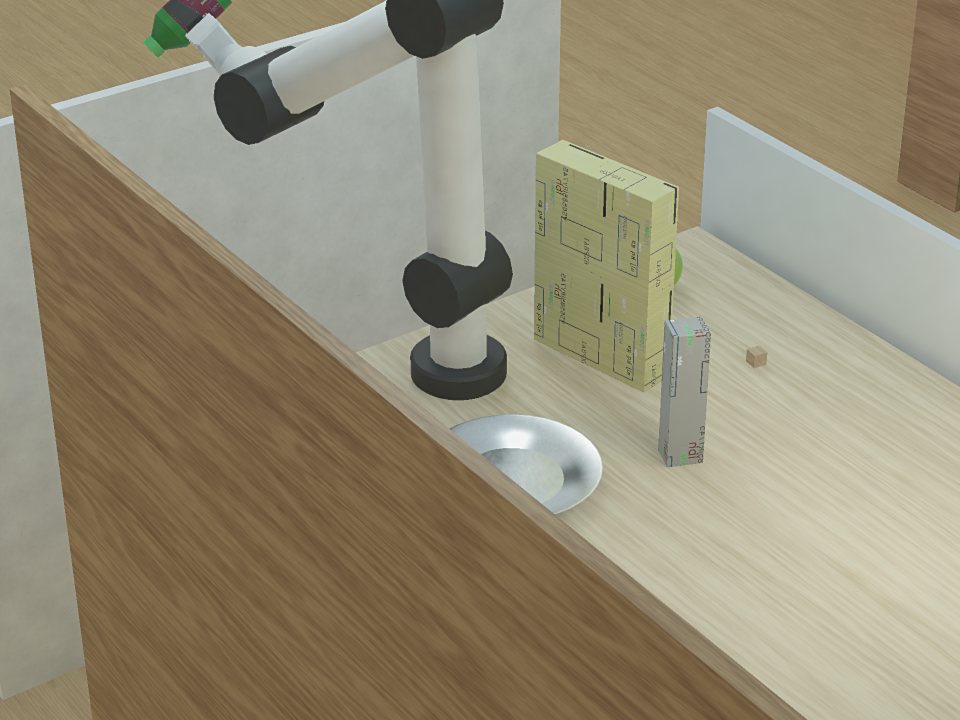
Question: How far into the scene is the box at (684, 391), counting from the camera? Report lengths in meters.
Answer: 2.67 meters from the camera.

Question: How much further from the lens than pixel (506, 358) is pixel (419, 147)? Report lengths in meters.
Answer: Something like 0.46 meters.

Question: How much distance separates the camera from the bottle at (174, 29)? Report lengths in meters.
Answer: I'd say 2.95 meters.

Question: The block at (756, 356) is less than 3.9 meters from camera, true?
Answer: yes

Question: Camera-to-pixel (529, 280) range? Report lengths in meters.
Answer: About 3.62 meters from the camera.

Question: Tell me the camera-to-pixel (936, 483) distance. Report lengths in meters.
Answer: I'd say 2.70 meters.

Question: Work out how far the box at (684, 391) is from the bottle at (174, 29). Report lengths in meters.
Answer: I get 0.87 meters.

